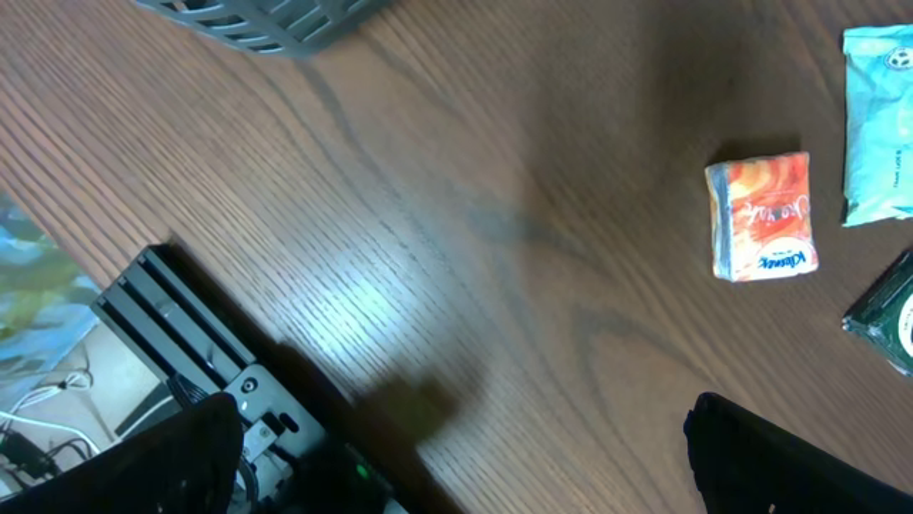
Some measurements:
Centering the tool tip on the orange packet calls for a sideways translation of 7.0 in right.
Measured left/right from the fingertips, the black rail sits 6.4 in left.
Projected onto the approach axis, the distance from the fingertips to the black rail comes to 6.9 in.
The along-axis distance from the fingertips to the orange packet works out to 7.2 in.
